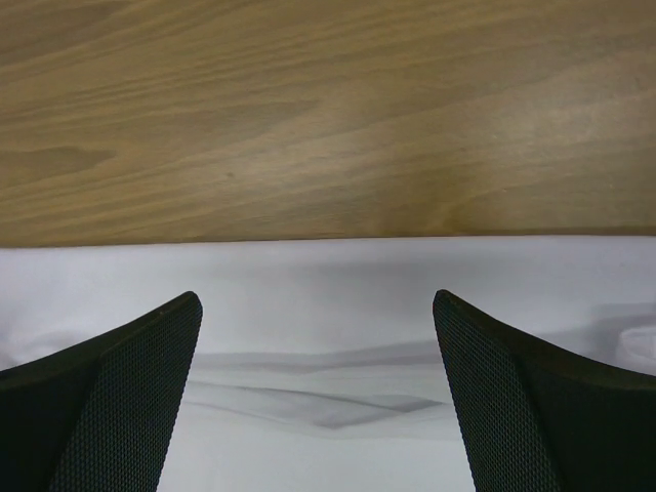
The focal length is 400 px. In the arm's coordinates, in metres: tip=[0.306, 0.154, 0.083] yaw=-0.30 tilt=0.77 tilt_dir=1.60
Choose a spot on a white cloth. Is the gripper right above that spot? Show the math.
White cloth: pixel (318, 392)
Where the gripper would land: (360, 265)
Offset right in the image ≈ -0.026 m
Offset up in the image ≈ -0.077 m
Image right, in the arm's axes = (cos(yaw), sin(yaw)) = (cos(-0.30), sin(-0.30)) = (0.955, -0.296)
Image up, in the arm's axes = (-sin(yaw), cos(yaw)) = (0.296, 0.955)
Move = offset right × image right + offset up × image up = -0.026 × (0.955, -0.296) + (-0.077) × (0.296, 0.955) = (-0.048, -0.066) m
Target = tip + move = (0.306, 0.154) + (-0.048, -0.066) = (0.258, 0.088) m
Distance to move = √((-0.048)² + (-0.066)²) = 0.082 m
Lined up (within 0.02 m)? 0.082 ≥ 0.02, so no
